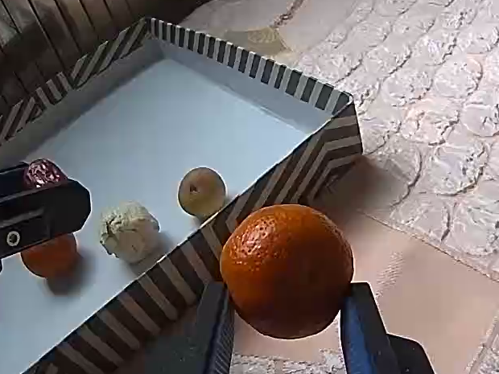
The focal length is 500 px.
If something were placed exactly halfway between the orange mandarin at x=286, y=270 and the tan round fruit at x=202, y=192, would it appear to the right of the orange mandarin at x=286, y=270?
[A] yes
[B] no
[B] no
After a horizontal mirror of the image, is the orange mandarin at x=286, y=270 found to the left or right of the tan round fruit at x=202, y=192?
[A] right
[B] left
[B] left
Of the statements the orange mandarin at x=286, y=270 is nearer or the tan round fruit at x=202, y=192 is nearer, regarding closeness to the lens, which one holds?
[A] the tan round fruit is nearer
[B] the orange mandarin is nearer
[B] the orange mandarin is nearer
